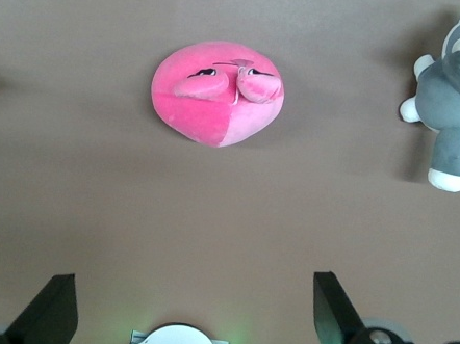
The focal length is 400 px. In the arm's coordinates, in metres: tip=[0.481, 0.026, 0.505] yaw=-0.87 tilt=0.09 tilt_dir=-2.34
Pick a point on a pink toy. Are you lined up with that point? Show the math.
Pink toy: pixel (218, 93)
Where the gripper would land: (208, 119)
Gap right in the picture ≈ 0.013 m
Gap up in the picture ≈ 0.039 m
Picture right, in the arm's axes = (cos(yaw), sin(yaw)) = (cos(-0.87), sin(-0.87)) = (0.645, -0.764)
Picture up, in the arm's axes = (-sin(yaw), cos(yaw)) = (0.764, 0.645)
Move = gap right × picture right + gap up × picture up = 0.013 × (0.645, -0.764) + 0.039 × (0.764, 0.645) = (0.038, 0.015) m
Goal = tip + move = (0.481, 0.026) + (0.038, 0.015) = (0.519, 0.041) m
Length of the move = √(0.038² + 0.015²) = 0.041 m
Lined up (within 0.02 m)? 0.041 ≥ 0.02, so no
